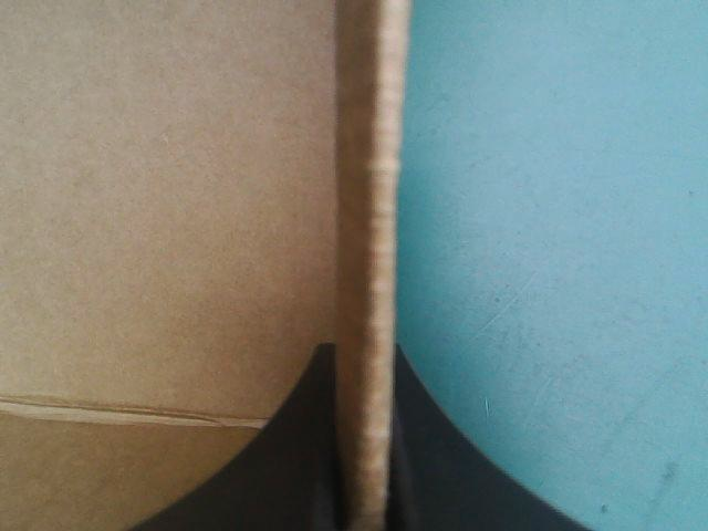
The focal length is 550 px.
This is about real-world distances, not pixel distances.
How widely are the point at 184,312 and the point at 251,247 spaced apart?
29 millimetres

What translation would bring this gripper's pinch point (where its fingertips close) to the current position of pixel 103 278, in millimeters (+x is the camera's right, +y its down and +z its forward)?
(-75, -21, 41)

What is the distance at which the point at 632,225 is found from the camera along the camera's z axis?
299 millimetres

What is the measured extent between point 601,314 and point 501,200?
0.08 m

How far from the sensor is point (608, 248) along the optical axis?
0.30 m

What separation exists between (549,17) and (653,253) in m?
0.15

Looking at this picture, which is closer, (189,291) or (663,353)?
(189,291)

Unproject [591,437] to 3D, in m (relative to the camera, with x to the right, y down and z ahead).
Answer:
(0.125, 0.104, 0.288)

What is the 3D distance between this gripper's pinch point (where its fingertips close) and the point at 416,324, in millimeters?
191

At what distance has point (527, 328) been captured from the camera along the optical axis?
300mm

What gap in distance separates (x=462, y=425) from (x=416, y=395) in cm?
22.2

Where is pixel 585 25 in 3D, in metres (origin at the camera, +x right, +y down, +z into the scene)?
(0.133, -0.122, 0.316)

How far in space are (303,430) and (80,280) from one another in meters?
0.11

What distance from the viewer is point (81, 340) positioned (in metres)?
0.17

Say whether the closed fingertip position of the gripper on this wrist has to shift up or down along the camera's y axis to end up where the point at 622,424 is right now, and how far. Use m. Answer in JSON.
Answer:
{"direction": "down", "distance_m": 0.064}

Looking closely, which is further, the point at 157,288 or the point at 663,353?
the point at 663,353

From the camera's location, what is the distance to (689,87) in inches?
11.90

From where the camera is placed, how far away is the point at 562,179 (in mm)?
307

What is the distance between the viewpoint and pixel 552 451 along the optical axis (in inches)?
11.44

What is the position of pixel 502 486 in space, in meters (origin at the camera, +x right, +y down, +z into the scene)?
(0.019, 0.031, 0.070)

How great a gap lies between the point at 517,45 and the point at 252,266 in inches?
9.27

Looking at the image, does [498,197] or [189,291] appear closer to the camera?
[189,291]

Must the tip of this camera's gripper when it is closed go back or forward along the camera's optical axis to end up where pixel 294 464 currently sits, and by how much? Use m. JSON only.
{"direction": "back", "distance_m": 0.048}

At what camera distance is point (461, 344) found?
0.30m

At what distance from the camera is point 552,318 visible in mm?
299
